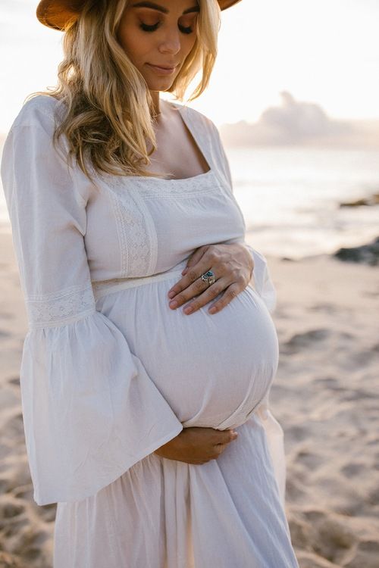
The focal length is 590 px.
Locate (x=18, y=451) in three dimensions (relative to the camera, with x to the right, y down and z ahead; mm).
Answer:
(-833, 818, 2896)

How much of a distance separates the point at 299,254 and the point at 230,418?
287 inches

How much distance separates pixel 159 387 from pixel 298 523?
130 centimetres

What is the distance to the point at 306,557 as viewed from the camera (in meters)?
2.26

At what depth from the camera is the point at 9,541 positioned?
2.32 m

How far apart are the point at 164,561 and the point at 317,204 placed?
47.8 feet

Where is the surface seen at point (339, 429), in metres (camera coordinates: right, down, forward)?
(0.79, 0.77, 3.13)

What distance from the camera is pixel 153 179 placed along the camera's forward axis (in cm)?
162

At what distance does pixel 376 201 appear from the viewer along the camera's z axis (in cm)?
1509

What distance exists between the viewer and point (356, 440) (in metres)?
3.04

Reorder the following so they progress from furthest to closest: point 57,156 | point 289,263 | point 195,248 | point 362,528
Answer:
point 289,263 > point 362,528 > point 195,248 > point 57,156

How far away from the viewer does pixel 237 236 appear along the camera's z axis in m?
1.83

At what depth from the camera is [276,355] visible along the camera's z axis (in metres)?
1.69

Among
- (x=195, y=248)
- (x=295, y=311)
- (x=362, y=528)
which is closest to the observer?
(x=195, y=248)

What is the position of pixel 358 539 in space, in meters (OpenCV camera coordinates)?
(0.67, 1.01, 2.35)

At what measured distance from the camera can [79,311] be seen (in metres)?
1.46

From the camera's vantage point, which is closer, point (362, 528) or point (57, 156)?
point (57, 156)

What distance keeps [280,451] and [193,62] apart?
1332 millimetres

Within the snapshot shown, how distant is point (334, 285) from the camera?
5918 mm

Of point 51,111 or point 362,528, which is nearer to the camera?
point 51,111

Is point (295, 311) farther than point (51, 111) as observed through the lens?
Yes

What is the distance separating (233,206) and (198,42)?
515mm

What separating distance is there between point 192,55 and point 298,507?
186cm
